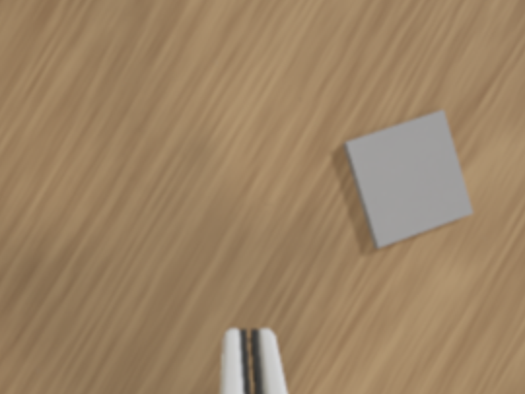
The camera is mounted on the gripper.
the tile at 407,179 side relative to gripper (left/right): Right.
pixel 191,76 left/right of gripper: Left.
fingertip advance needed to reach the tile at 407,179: 0.129 m.
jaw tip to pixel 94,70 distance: 0.157 m.
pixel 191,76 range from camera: 0.254 m.
